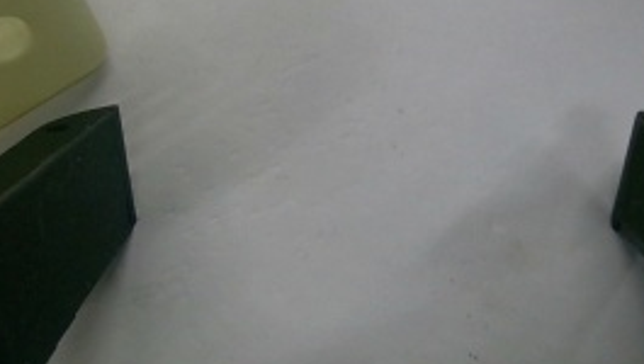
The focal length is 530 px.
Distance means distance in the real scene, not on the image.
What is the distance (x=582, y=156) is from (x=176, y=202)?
3.11 inches

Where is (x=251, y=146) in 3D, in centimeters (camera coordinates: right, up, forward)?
(-1.4, 0.7, 10.4)

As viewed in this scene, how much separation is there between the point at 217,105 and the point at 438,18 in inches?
2.04

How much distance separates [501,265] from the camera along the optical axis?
9.5 centimetres

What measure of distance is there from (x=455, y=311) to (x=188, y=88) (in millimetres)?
68

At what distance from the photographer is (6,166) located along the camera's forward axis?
0.070 metres

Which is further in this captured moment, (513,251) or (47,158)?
(513,251)

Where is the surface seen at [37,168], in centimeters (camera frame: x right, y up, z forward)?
(-3.6, 0.2, 6.8)

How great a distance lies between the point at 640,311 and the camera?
3.62 inches

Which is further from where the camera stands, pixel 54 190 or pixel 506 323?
pixel 506 323

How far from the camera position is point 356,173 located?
0.101 meters

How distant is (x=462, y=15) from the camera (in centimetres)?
11.4

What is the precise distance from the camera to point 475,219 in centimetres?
9.8

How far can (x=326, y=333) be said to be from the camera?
0.301 feet

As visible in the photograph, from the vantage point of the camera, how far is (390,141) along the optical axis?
10.4 centimetres

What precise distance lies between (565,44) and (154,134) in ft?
0.292

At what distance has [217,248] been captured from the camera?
9.7 cm

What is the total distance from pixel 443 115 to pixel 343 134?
0.021m

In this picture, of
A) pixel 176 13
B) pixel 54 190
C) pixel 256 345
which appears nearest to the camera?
pixel 54 190

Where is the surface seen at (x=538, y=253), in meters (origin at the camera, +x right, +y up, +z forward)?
(0.039, -0.013, 0.095)

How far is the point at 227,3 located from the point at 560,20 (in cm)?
7.5

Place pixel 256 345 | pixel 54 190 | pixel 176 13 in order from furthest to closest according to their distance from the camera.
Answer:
pixel 176 13 > pixel 256 345 > pixel 54 190

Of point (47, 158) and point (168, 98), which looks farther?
point (168, 98)
